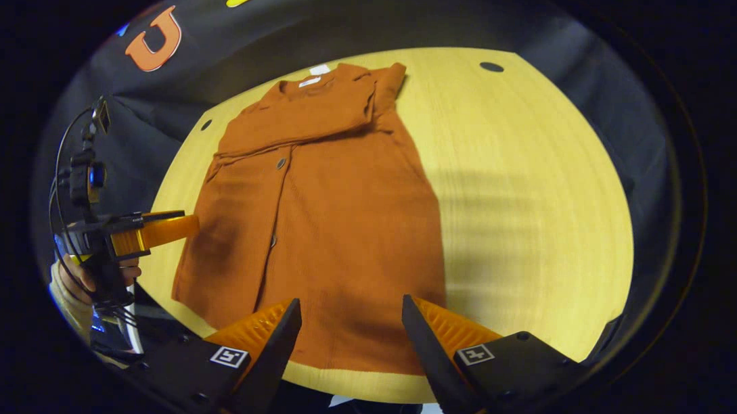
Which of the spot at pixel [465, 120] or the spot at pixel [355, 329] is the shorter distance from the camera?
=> I'd say the spot at pixel [355, 329].
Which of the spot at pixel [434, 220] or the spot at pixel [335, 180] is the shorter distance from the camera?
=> I'd say the spot at pixel [434, 220].
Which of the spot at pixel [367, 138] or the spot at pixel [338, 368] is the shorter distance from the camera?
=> I'd say the spot at pixel [338, 368].
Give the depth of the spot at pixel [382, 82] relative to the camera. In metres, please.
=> Around 0.306m.
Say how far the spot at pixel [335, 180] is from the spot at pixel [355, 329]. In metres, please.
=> I get 0.198m.
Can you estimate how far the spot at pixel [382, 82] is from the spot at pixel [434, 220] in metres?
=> They're about 0.269m apart.
